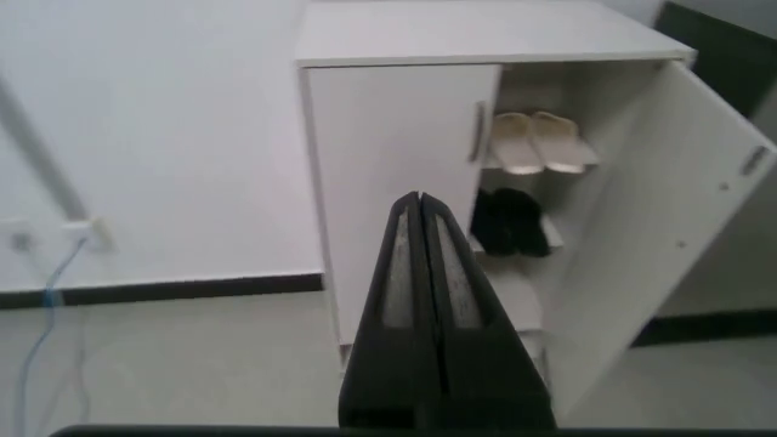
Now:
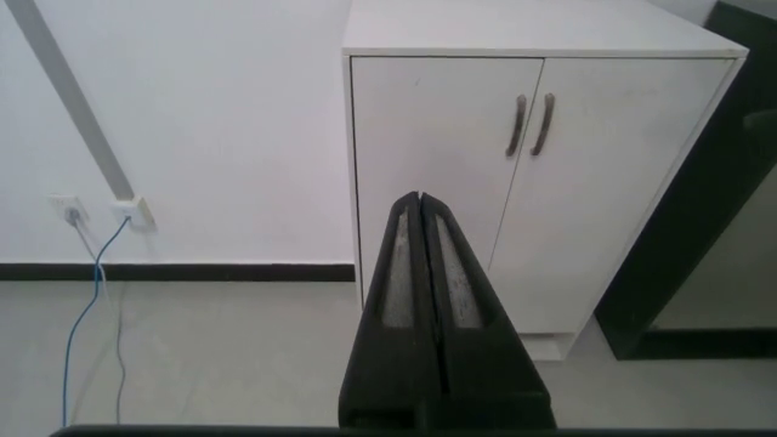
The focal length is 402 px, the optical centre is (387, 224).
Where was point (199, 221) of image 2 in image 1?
[161, 238]
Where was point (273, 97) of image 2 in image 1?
[231, 108]
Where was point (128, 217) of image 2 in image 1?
[83, 239]
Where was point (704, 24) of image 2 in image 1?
[653, 25]
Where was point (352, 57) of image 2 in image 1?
[306, 68]
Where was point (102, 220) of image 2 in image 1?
[55, 243]
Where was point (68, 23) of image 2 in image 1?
[0, 36]
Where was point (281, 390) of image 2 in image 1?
[256, 408]
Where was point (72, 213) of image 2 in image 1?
[19, 238]
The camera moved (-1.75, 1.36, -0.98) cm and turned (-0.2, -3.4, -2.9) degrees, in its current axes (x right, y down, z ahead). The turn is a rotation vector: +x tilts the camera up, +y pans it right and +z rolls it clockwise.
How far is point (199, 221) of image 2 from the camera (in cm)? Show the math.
Same point in image 1: (161, 238)
Lens distortion: small
Without the rotation = (161, 238) rotated by (0.2, 3.4, 2.9) degrees = (191, 226)
Disparity in x = 191 − 199 = -8 px, too small to triangulate
Depth ≈ 109.7 cm
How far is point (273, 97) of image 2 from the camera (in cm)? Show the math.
Same point in image 1: (231, 108)
Lens distortion: small
Without the rotation = (231, 108) rotated by (0.2, 3.4, 2.9) degrees = (264, 102)
Disparity in x = 264 − 273 = -9 px, too small to triangulate
Depth ≈ 86.7 cm
